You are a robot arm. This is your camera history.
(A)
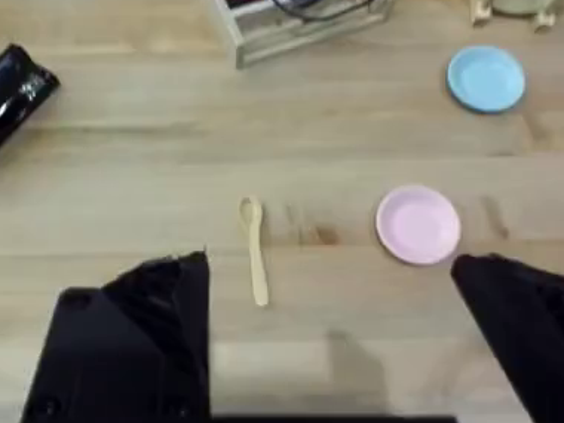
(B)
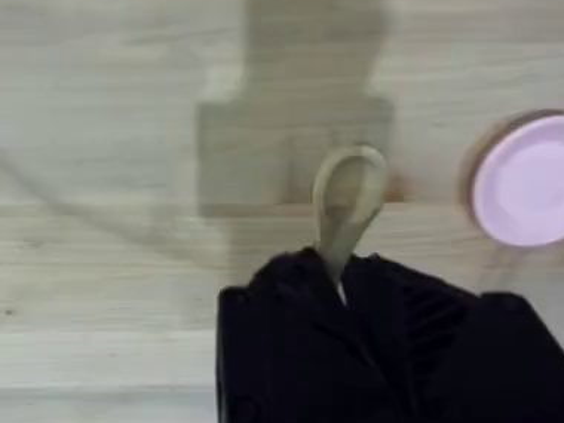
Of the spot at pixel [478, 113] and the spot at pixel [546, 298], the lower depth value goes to the spot at pixel [478, 113].
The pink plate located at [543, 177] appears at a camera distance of 340mm.
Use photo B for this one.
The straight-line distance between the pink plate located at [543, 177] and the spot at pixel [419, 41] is 113mm.
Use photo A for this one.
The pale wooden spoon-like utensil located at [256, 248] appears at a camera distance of 524mm.
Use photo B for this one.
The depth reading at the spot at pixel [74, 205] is 312mm.
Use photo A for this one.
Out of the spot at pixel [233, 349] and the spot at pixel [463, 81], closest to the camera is the spot at pixel [233, 349].
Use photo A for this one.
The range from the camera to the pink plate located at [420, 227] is 545mm.
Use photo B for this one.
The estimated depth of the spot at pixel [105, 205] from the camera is 315mm.
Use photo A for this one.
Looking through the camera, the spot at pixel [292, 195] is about 548mm away.
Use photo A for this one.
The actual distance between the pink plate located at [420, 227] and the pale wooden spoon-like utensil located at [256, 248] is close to 160mm.
